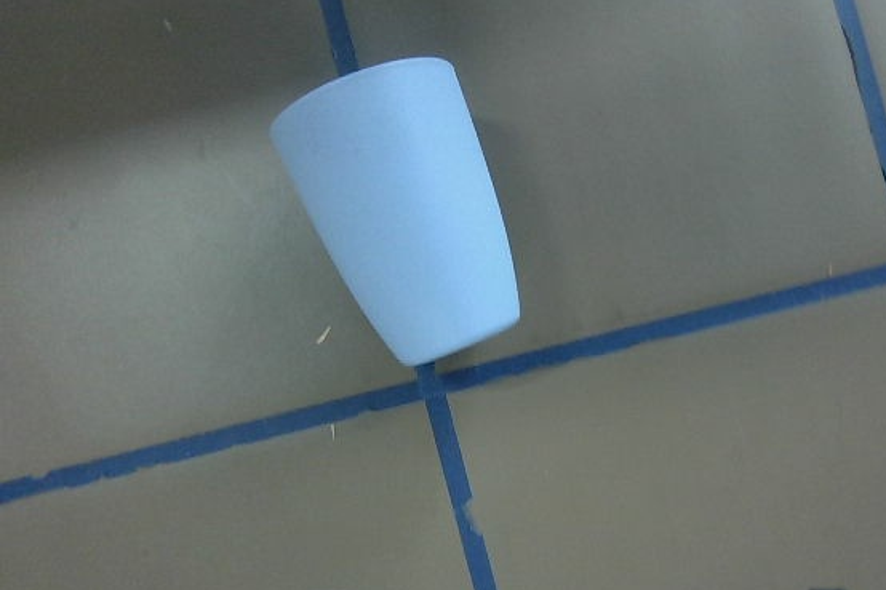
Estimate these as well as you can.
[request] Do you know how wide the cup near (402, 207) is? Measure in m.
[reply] I'd estimate 0.070 metres.
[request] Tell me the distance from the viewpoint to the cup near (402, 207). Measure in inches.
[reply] Maybe 10.7 inches.
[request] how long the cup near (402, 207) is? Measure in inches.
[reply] Looks like 4.2 inches.
